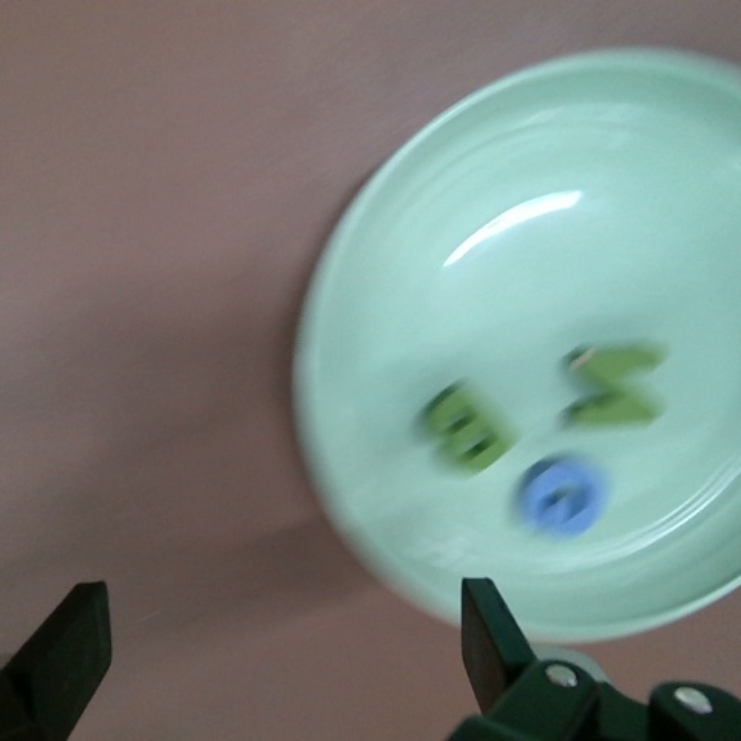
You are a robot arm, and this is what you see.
> In the wrist-mounted camera's frame, is an up or a down shift needed to point at the mint green plate at (610, 196)?
[A] up
[B] down
A
> How far to the left or right of where the gripper is pointing is the mint green plate at (610, 196)?
[A] 11.1 centimeters right
[B] 11.1 centimeters left
A
> How far in front of the end effector tip, along its axis, is the mint green plate at (610, 196)?
[A] 5.6 centimeters
[B] 2.6 centimeters
A
